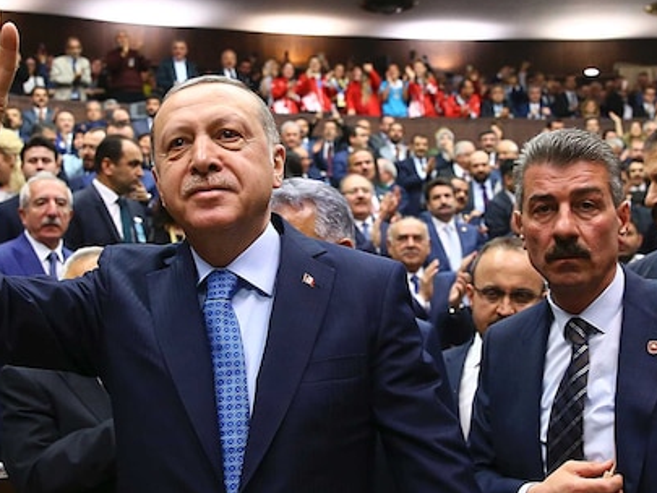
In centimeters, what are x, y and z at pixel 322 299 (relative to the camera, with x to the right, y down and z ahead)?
(-1, 7, 136)

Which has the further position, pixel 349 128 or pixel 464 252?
pixel 349 128

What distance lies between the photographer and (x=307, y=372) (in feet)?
4.27

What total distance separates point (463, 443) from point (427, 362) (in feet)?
0.39

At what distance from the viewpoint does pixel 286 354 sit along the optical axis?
4.28ft

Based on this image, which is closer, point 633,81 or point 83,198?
point 83,198

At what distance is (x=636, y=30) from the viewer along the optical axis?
47.4ft

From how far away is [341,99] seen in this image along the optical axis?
11.7m

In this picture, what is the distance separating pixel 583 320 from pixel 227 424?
64 cm

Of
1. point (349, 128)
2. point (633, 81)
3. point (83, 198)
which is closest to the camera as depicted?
point (83, 198)

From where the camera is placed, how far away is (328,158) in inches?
345

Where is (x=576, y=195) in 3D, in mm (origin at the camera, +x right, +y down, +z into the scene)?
(391, -80, 1661)

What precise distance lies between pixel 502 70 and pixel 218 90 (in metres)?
12.9

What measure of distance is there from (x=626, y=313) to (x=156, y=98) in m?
8.90

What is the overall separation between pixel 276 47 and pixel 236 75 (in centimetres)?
235

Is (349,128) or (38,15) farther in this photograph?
(38,15)

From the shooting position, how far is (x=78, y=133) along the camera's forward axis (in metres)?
7.71

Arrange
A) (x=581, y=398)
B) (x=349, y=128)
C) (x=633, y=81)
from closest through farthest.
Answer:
(x=581, y=398) → (x=349, y=128) → (x=633, y=81)

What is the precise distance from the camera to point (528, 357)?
1.67m

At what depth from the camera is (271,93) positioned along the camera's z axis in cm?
1127

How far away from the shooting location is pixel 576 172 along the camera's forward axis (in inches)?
65.8

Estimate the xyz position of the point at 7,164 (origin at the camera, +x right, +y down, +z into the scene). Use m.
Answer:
(-1.47, -0.38, 4.81)

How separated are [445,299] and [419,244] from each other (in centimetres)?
37
